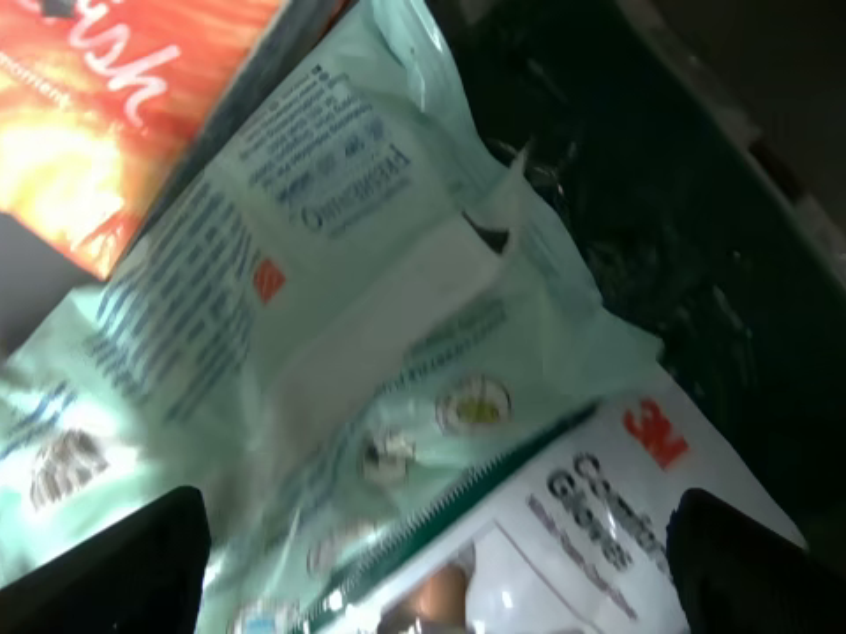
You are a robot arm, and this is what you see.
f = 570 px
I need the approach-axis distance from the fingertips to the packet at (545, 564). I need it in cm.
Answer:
around 1.7 centimetres
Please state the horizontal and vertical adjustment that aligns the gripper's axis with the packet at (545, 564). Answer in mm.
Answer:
25 millimetres to the right / 30 millimetres down
